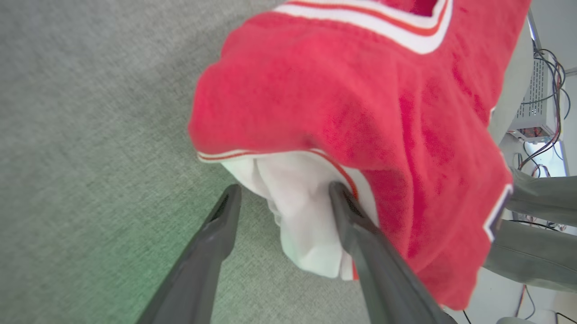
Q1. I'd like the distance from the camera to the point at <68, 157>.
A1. Approximately 85 mm.

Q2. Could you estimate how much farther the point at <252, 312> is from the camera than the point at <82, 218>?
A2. Around 34 mm deeper.

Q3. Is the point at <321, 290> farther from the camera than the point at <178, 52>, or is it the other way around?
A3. The point at <321, 290>, I'd say.

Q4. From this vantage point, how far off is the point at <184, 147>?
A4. I'd estimate 101 mm.

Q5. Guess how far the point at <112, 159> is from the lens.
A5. Around 91 mm.

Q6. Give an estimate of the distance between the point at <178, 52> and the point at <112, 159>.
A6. Best guess: 55 mm.

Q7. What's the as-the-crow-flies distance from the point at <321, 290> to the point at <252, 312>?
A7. About 46 mm.

